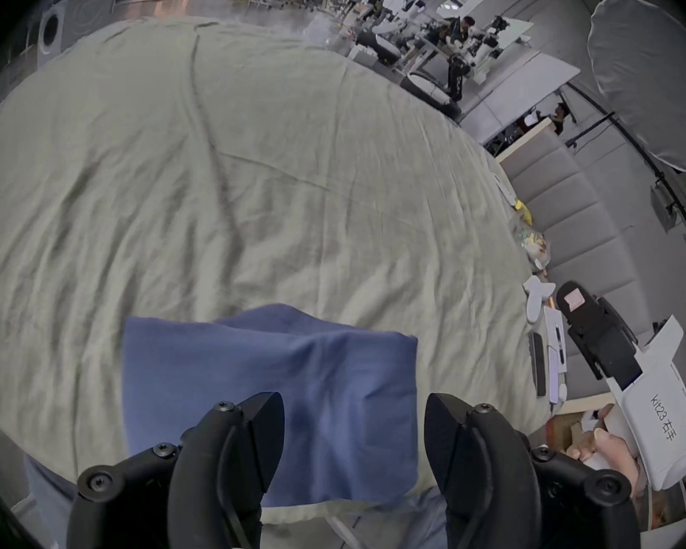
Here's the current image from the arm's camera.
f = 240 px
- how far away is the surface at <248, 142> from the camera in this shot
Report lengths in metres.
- About 0.277 m
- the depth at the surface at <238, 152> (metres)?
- About 0.262 m
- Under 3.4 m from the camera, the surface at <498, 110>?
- Yes
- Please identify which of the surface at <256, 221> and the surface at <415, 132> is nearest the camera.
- The surface at <256, 221>
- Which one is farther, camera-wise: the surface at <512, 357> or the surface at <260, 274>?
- The surface at <512, 357>
